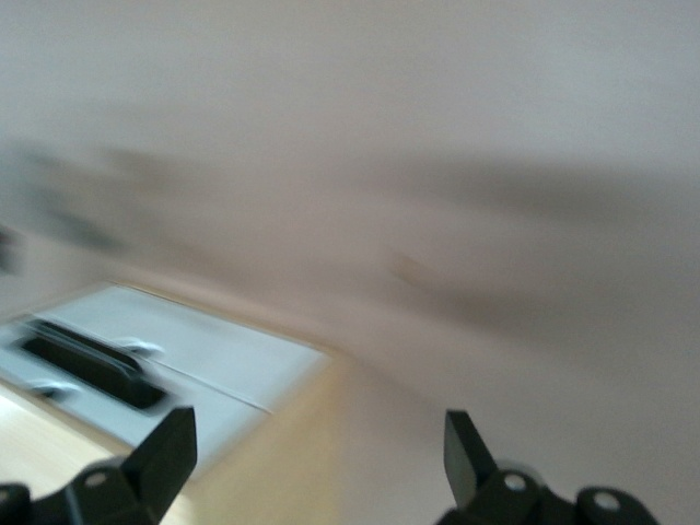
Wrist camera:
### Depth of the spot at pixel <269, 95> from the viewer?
14.3 inches

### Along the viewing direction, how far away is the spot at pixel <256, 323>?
17.7 inches

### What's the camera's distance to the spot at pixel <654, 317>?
11.9 inches

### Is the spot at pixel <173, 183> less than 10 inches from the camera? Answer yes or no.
no

